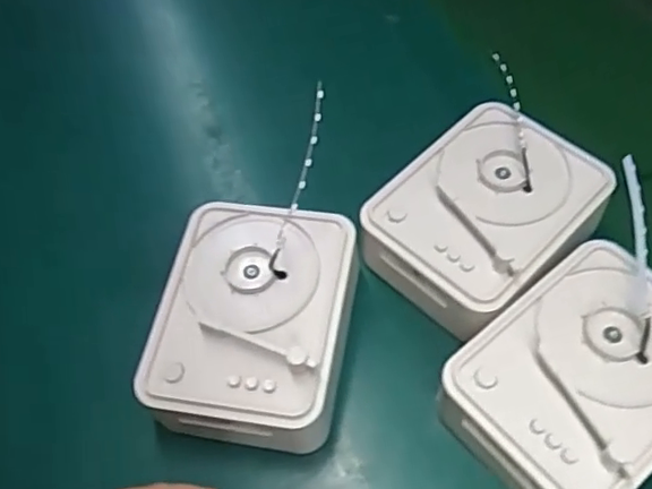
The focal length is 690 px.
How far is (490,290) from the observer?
0.364 m

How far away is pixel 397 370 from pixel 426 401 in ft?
0.088

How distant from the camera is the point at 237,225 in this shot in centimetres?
39.4

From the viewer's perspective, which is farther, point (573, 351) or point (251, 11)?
point (251, 11)

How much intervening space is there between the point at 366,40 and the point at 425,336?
1.102m

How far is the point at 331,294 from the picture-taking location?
1.208 ft

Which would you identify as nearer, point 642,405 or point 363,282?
point 642,405

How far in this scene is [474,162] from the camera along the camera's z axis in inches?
15.86

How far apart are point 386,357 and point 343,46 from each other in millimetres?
1074

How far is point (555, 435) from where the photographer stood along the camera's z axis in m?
0.318

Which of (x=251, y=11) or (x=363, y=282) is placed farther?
(x=251, y=11)

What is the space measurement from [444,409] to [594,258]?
114 millimetres

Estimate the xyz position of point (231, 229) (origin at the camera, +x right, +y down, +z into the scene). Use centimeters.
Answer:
(-5.4, -0.9, 39.3)

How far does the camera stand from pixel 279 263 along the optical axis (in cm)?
37.4

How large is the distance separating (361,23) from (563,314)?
1128 millimetres

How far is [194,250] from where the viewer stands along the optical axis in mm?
387

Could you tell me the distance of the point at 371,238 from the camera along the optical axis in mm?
391

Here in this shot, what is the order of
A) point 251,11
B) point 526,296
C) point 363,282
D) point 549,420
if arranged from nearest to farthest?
point 549,420, point 526,296, point 363,282, point 251,11

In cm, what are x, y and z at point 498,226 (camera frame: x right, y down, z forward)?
(9.5, -1.0, 38.1)

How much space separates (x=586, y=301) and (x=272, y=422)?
0.557 feet

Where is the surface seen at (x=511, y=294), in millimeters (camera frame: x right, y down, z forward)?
(96, 26, 359)

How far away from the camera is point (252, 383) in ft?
1.121

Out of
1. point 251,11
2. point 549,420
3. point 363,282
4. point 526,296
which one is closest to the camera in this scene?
point 549,420
